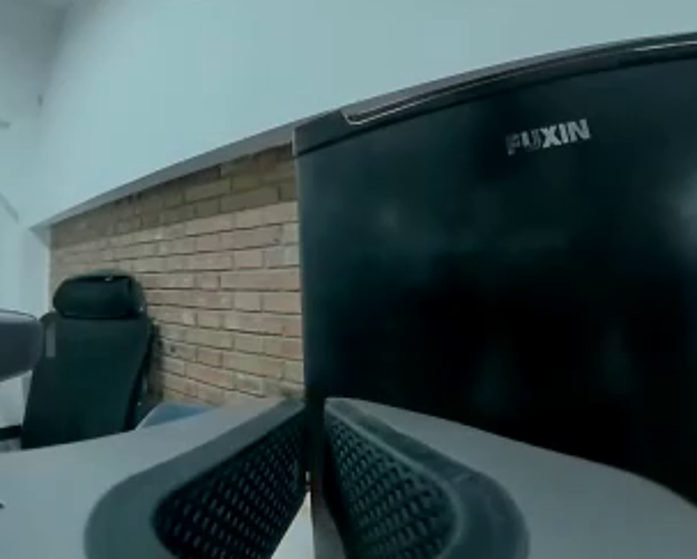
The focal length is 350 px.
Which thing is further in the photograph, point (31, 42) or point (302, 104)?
point (31, 42)

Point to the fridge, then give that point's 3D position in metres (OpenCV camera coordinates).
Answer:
(580, 297), at (0.146, 0.015, 0.202)

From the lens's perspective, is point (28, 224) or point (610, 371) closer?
point (610, 371)

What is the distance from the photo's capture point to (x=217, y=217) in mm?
1033

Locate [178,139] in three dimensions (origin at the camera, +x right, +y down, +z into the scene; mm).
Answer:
(-516, -420, 925)

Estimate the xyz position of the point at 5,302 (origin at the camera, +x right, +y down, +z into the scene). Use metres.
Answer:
(-2.198, 0.230, 1.670)

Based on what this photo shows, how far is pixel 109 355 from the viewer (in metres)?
1.066

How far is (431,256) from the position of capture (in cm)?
24.8

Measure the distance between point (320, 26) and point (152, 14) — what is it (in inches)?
37.12

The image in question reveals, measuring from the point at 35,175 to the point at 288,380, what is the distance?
2.202 meters

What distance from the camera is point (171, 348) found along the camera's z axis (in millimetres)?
1152

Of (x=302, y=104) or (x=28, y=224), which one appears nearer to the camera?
(x=302, y=104)

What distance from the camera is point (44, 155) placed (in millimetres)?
1598

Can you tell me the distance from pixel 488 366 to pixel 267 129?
729 millimetres

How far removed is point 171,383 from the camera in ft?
3.792

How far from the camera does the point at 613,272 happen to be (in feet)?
0.629

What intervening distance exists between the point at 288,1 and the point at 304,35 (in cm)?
14.9

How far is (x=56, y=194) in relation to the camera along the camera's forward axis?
4.757 ft
